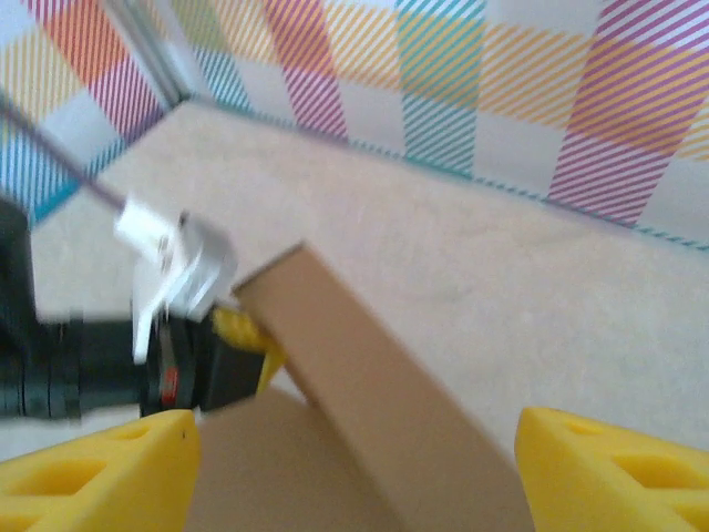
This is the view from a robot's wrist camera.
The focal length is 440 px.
[request] How far does the spot at pixel [666, 284] lie from the point of view of this shot in m? Tell me briefly.
[reply] About 0.382 metres from the camera.
[request] The spot at pixel [69, 389] and the spot at pixel [294, 381]: which is further from the camera? Tell me briefly.
[reply] The spot at pixel [294, 381], I'd say.
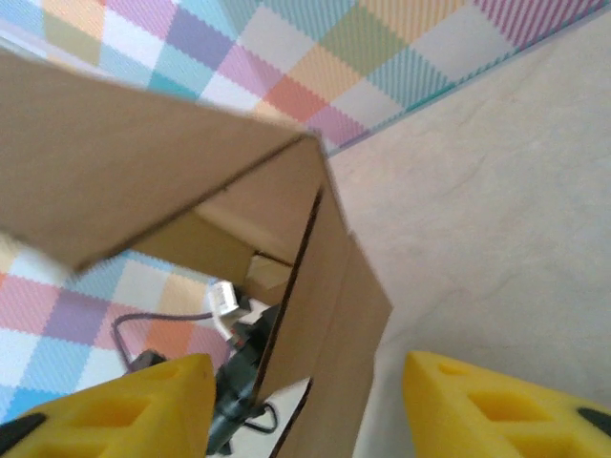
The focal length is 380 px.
[request] How far does the spot at pixel [461, 400] lie from the point of view of this shot in m? Tell me briefly.
[reply] About 0.067 metres from the camera.
[request] The spot at pixel [480, 379] and the spot at pixel [177, 63]: which is further from the camera? Tell me briefly.
[reply] The spot at pixel [177, 63], I'd say.
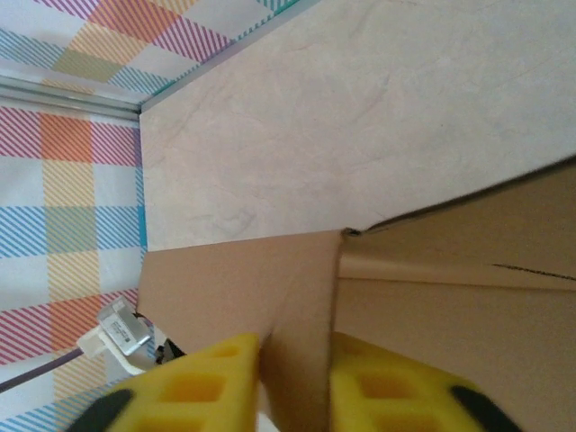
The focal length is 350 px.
[request] How far does the spot at pixel [195, 375] lie from the point of view of this shot in m? Tell me briefly.
[reply] About 0.071 metres from the camera.
[request] The spot at pixel [460, 132] and the spot at pixel [260, 114]: which is further from the camera? Tell me briefly.
[reply] The spot at pixel [260, 114], I'd say.
